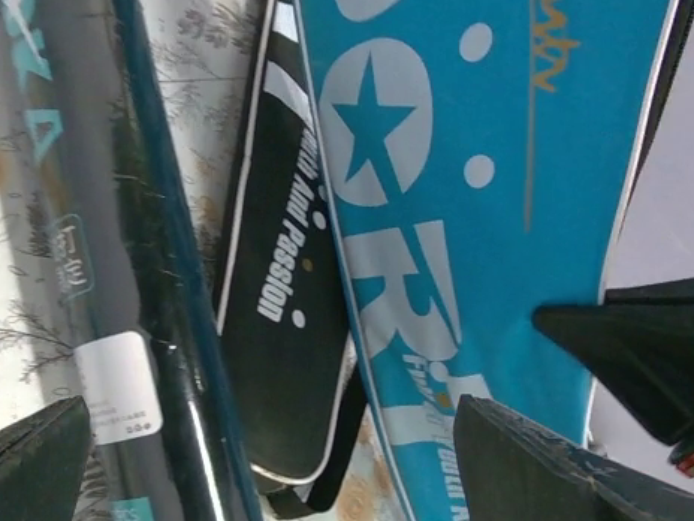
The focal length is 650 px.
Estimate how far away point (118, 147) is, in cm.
27.9
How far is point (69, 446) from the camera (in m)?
0.136
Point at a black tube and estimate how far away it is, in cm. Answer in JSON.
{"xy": [130, 282], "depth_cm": 27.2}
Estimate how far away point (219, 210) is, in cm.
40.4
